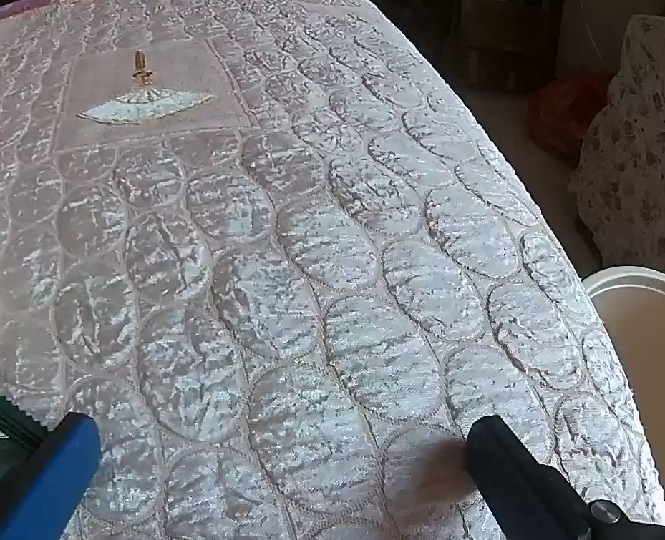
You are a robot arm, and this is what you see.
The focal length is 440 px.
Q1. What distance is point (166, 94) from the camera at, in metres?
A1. about 0.217 metres

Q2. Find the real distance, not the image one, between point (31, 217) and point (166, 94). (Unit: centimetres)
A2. about 10.6 centimetres

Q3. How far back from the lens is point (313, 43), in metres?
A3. about 0.272 metres

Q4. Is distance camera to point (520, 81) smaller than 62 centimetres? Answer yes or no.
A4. no

